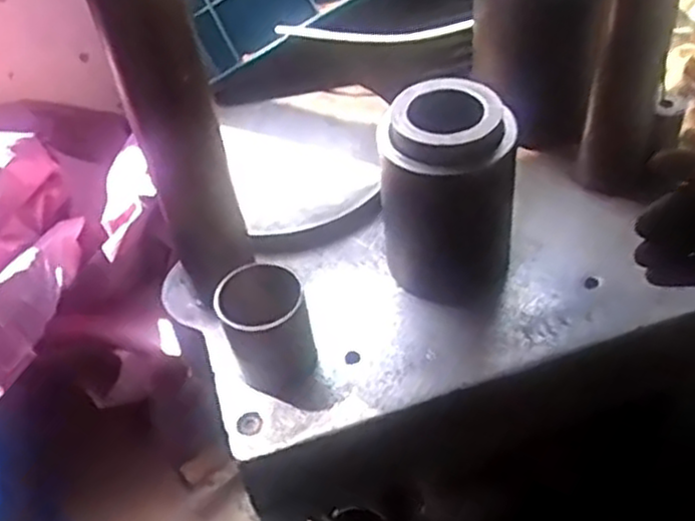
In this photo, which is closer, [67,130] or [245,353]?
[245,353]

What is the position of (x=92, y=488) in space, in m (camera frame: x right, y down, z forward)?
(-0.370, 0.332, 1.169)

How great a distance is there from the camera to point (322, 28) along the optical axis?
3.011 ft

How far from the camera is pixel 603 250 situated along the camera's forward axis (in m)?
0.724

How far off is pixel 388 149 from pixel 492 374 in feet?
0.673

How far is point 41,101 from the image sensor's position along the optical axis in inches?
48.32

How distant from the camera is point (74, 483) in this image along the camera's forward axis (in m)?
1.155

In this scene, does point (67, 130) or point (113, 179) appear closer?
point (113, 179)

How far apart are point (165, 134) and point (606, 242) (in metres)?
0.402

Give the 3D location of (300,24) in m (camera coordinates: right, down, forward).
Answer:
(-0.053, -0.268, 0.907)

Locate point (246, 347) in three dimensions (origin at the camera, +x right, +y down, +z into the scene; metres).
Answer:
(-0.083, 0.072, 0.660)

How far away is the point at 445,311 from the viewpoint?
0.703 metres

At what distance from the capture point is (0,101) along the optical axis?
122.6 centimetres

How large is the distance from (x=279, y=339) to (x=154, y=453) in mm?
603

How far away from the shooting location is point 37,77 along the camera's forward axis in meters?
1.203

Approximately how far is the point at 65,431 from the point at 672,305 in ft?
2.690

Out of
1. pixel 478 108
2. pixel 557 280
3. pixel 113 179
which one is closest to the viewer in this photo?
pixel 478 108

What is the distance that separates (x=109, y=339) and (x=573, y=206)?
1.972 feet

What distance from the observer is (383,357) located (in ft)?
2.217

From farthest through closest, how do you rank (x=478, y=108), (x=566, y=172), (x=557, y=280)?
(x=566, y=172)
(x=557, y=280)
(x=478, y=108)

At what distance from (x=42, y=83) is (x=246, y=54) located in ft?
1.517

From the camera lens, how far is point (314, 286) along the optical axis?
2.416 feet

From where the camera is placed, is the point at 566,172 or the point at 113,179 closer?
the point at 566,172
